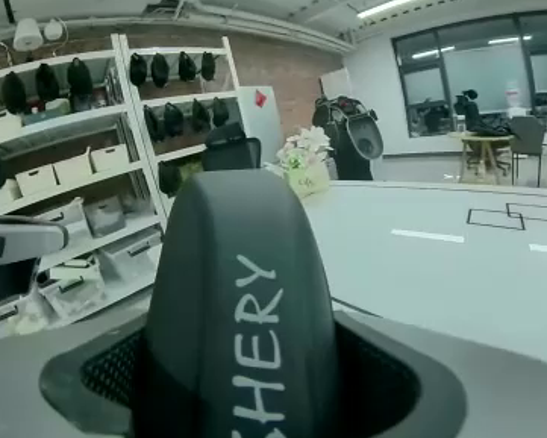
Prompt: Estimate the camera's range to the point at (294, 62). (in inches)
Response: Looks like 131.4 in.

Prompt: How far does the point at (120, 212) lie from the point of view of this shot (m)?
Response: The depth is 1.407 m.

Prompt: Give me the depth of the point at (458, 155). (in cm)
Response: Maybe 395.6 cm.

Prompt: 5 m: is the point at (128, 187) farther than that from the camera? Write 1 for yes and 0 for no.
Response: 0

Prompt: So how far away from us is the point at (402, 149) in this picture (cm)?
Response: Looks like 465.4 cm.

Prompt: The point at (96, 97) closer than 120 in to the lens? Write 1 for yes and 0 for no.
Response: 1

